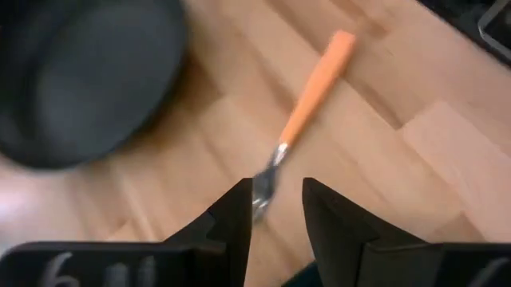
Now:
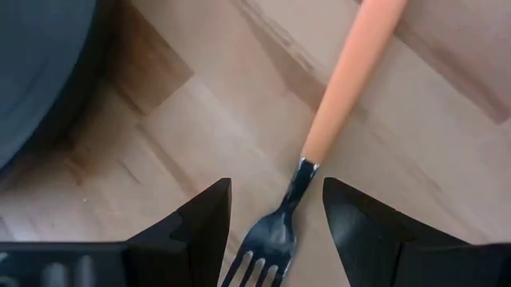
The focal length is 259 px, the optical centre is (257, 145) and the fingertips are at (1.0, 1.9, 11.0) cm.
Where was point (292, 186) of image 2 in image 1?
[272, 157]
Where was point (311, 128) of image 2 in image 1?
[287, 125]
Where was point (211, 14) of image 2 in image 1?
[237, 62]
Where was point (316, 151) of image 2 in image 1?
[289, 138]
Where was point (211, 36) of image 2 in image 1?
[236, 74]
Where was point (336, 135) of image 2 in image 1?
[298, 130]
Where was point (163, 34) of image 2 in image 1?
[210, 73]
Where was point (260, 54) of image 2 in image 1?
[263, 84]
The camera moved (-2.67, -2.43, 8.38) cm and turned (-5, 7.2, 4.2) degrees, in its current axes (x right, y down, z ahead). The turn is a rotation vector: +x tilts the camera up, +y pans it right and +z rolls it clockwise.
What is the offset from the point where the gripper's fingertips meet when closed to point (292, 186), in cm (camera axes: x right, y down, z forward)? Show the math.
Match in image 1: (272, 157)
Lens distortion: small
Without the rotation = (272, 157) rotated by (5, -7.2, -4.2) degrees = (239, 134)
Disparity in x = 239 - 292 = -53 px
Pixels from centre = 239 - 257 = -18 px
Depth = (focal length × move right - pixels from centre × move ahead) / disparity = (259 × (-2.67) - (-18) × 8.38) / (-53) = (-691.53 - (-150.84)) / (-53) = -540.69 / (-53) = 10.2 cm
Right of the camera = (x - centre x) × depth / focal length = (292 - 257) × 10.2 / 259 = 1.4 cm
Down from the camera = (y - centre y) × depth / focal length = (186 - 145) × 10.2 / 259 = 1.6 cm
Offset = (right, down, depth) - fingertips = (1.4, 1.6, 10.2) - (1.0, 1.9, 11.0) = (0.4, -0.3, -0.8) cm
Would the fingertips close on that exact spot? yes
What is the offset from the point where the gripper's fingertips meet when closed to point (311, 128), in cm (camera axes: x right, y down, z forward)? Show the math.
Match in image 1: (287, 125)
Lens distortion: small
Without the rotation = (287, 125) rotated by (5, -7.2, -4.2) degrees = (252, 101)
Disparity in x = 252 - 311 = -59 px
Pixels from centre = 252 - 257 = -5 px
Depth = (focal length × move right - pixels from centre × move ahead) / disparity = (259 × (-2.67) - (-5) × 8.38) / (-59) = (-691.53 - (-41.9)) / (-59) = -649.63 / (-59) = 11.0 cm
Right of the camera = (x - centre x) × depth / focal length = (311 - 257) × 11.0 / 259 = 2.3 cm
Down from the camera = (y - centre y) × depth / focal length = (128 - 145) × 11.0 / 259 = -0.7 cm
Offset = (right, down, depth) - fingertips = (2.3, -0.7, 11.0) - (1.0, 1.9, 11.0) = (1.3, -2.6, 0.0) cm
Would the fingertips close on that exact spot? no
